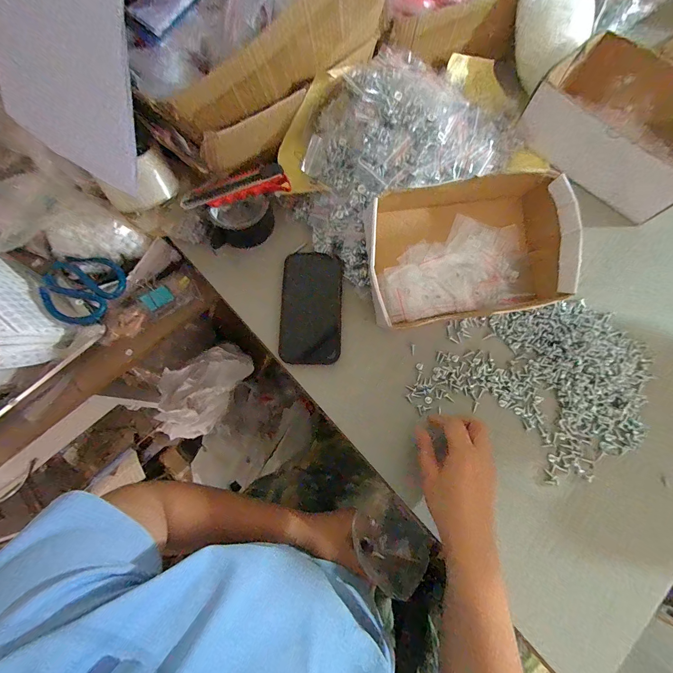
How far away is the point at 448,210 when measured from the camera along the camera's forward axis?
429 mm

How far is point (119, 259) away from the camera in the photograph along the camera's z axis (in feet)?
1.579

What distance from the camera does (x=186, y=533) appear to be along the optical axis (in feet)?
1.147

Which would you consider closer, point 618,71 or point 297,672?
point 297,672

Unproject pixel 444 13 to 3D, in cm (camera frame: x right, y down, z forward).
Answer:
(15.8, -47.3, 45.3)

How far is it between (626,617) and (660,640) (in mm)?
1425

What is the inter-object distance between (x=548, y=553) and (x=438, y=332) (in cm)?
28.3

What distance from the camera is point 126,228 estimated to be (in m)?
0.457

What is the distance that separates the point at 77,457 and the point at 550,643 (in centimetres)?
107.9

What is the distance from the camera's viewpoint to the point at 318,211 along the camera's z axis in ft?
1.534

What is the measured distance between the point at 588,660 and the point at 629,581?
9.4 centimetres

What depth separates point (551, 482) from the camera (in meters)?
0.369

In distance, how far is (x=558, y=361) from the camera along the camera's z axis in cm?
40.3

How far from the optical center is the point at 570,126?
0.456 m

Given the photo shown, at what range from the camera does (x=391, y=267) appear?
42.0 cm

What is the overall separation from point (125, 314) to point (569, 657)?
70.5 centimetres

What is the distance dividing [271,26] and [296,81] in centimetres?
6.8

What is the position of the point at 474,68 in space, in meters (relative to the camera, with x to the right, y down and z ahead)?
(0.245, -0.476, 0.550)

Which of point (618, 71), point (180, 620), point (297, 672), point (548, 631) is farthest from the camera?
point (618, 71)

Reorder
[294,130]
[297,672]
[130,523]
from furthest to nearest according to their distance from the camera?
1. [294,130]
2. [130,523]
3. [297,672]

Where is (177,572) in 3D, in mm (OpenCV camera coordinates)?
(-112, 167, 218)

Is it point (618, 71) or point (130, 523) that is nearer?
point (130, 523)

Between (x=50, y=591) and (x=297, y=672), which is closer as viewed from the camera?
(x=50, y=591)
